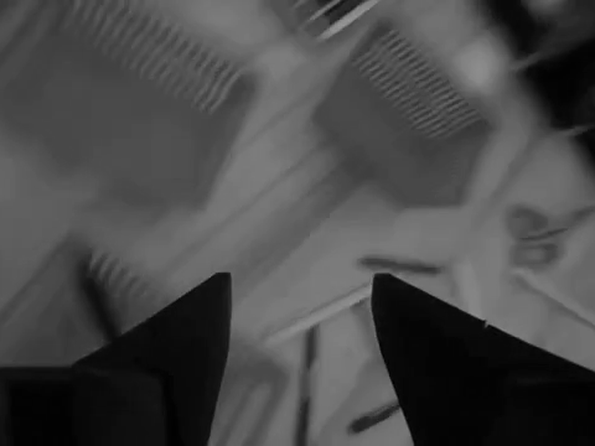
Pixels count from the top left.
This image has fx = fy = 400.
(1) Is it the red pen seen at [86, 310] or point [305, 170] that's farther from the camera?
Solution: point [305, 170]
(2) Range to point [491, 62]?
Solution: 51cm
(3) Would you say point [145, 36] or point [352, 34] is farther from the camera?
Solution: point [352, 34]
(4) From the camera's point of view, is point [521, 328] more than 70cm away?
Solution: no
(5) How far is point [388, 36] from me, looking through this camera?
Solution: 36cm
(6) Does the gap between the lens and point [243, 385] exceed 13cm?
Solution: yes
